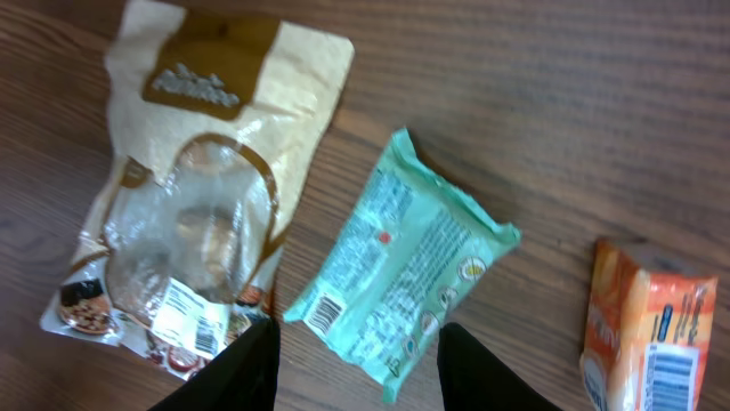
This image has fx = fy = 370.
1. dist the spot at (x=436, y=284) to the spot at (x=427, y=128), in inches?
3.2 in.
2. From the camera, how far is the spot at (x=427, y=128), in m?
0.196 m.
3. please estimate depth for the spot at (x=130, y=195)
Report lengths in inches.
9.3 in.
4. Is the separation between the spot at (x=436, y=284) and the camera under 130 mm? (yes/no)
No.
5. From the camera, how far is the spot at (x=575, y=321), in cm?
18.7 cm.
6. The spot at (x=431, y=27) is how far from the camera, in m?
0.189 m.
